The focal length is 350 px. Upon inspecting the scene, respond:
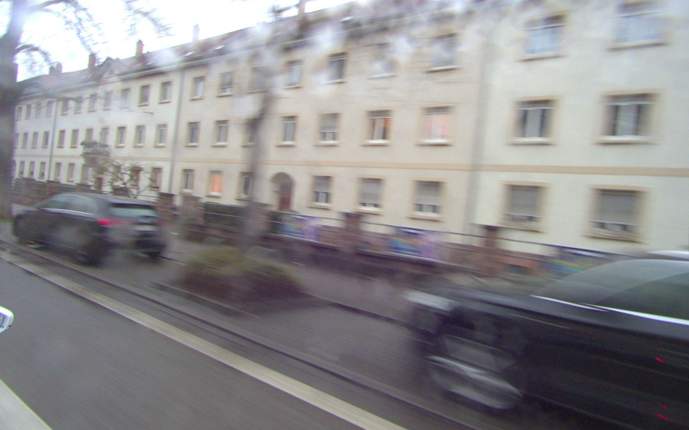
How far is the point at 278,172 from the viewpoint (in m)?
19.1

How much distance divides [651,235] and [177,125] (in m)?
25.5

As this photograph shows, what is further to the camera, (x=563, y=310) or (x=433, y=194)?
(x=433, y=194)

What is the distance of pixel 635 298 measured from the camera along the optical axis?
318 centimetres

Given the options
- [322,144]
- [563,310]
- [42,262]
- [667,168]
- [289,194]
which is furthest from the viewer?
[289,194]

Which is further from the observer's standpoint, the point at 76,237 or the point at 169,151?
the point at 169,151

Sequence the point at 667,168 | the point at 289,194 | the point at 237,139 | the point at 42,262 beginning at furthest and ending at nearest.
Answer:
the point at 237,139 > the point at 289,194 > the point at 667,168 > the point at 42,262

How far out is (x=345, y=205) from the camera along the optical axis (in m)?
16.8

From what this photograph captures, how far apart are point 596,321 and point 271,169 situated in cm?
1795

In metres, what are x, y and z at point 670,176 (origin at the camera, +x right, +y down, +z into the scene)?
(9.89, -1.43, 10.80)

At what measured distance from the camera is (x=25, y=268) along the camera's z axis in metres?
6.81

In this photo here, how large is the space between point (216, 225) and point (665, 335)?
42.2ft

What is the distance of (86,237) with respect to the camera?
7.36 meters

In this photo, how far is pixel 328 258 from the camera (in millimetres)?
9805

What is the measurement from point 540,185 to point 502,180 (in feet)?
4.11

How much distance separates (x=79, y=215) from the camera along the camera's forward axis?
7.63 m

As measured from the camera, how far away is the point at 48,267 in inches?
278

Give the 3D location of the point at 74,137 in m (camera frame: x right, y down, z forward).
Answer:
(-24.89, -7.68, 32.41)

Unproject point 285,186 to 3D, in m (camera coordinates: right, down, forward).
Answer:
(-3.39, -2.09, 19.87)

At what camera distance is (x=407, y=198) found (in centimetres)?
1517

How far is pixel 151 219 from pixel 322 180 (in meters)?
10.4

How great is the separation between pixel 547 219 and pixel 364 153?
7926 mm
